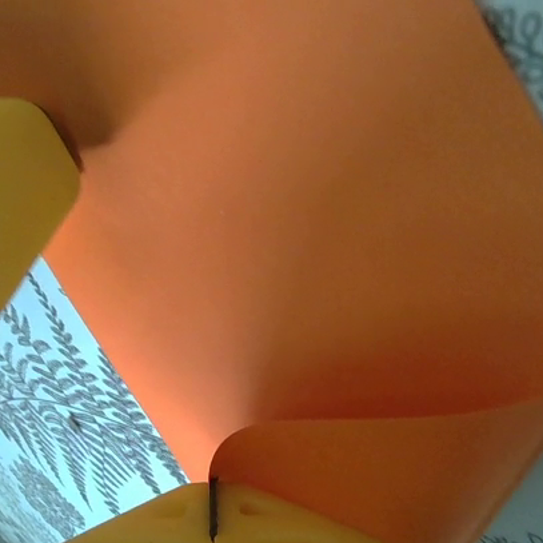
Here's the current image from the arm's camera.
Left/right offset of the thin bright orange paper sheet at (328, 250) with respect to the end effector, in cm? 1.4 cm to the right
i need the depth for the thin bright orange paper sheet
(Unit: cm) Around 6.6 cm
